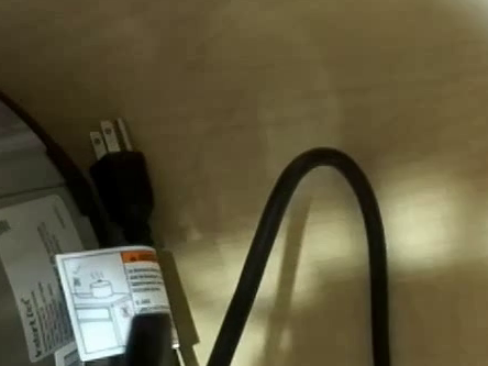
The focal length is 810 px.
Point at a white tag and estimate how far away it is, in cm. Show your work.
Position in the image: (32, 229)
Edge pixels: (22, 203), (69, 341)
Size in pixels = √((69 - 22)² + (341 - 203)²) = 146 px
Actual size ≈ 5.8 cm
Depth = focal length · actual size / size in pixels = 810 · 5.8 / 146 = 32.2 cm
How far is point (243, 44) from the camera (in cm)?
36.6
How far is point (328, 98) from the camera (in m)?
0.357
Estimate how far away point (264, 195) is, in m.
0.376
